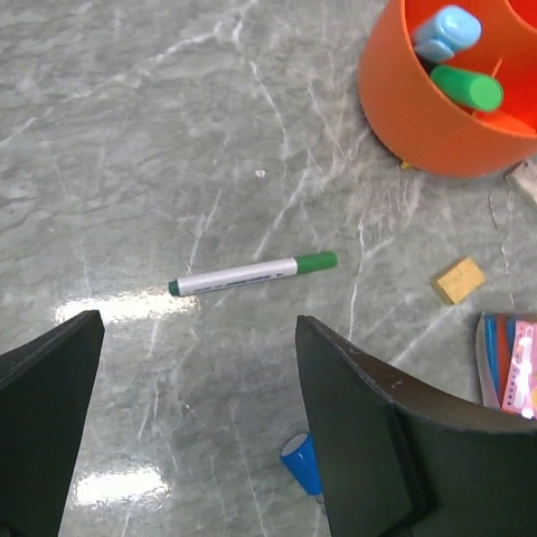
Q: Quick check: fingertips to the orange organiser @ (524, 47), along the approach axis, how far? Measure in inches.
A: 6.8 in.
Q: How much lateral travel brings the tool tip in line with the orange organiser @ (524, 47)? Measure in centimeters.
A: Right by 17.6 cm.
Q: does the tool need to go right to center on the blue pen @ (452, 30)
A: Yes.
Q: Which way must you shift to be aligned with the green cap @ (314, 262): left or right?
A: Right.
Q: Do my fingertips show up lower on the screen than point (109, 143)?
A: Yes.
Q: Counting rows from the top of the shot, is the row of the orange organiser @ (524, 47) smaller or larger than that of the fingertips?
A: Smaller.
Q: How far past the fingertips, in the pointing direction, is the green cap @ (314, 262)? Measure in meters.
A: 0.127 m.
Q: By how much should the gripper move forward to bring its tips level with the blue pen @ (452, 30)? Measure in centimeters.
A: 14.7 cm.
